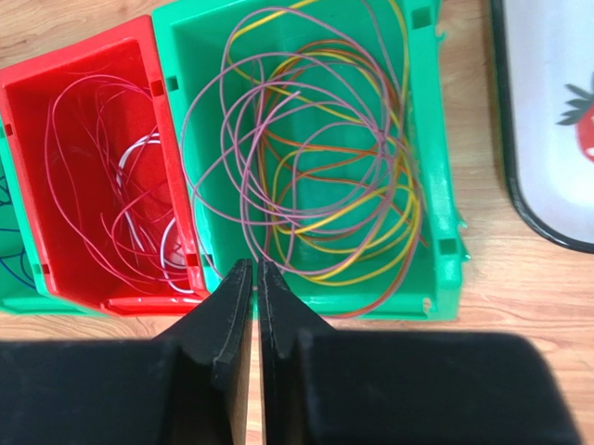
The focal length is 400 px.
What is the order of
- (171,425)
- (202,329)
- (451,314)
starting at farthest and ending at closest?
(451,314), (202,329), (171,425)

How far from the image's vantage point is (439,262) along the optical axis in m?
0.173

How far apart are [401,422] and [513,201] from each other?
0.212 m

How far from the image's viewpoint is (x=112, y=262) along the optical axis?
281 millimetres

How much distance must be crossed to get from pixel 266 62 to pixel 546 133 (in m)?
0.156

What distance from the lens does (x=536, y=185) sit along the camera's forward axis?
0.716 ft

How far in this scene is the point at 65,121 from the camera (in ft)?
0.836

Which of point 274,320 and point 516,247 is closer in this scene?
point 274,320

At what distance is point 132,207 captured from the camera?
0.982 ft

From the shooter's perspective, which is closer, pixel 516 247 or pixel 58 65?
pixel 58 65

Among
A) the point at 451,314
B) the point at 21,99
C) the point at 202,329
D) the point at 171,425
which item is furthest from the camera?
the point at 21,99

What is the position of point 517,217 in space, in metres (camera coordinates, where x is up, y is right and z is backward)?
(0.003, 0.120, -0.233)

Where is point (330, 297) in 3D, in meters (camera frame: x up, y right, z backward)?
(-0.042, 0.018, -0.227)

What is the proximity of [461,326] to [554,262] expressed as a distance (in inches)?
2.45

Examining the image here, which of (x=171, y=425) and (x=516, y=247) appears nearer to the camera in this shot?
(x=171, y=425)

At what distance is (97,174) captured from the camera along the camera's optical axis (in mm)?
281

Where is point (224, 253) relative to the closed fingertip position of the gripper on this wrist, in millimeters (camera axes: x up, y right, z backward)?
(0, -22, -59)

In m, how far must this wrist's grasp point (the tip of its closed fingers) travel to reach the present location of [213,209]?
0.061

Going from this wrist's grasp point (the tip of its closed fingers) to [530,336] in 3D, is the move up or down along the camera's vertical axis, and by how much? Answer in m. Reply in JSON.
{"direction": "down", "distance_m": 0.049}

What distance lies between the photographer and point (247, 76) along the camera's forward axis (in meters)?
0.233

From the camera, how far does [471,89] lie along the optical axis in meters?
0.224

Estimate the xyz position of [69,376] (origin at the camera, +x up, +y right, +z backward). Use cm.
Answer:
(-1.3, -1.9, -3.1)

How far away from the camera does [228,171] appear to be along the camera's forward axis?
21.3cm

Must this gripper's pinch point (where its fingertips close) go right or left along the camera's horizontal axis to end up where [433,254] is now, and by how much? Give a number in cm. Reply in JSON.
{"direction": "right", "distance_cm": 7.3}

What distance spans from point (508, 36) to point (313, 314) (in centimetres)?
18.9

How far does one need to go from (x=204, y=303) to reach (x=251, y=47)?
0.173m

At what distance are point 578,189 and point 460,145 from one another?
6.0 centimetres
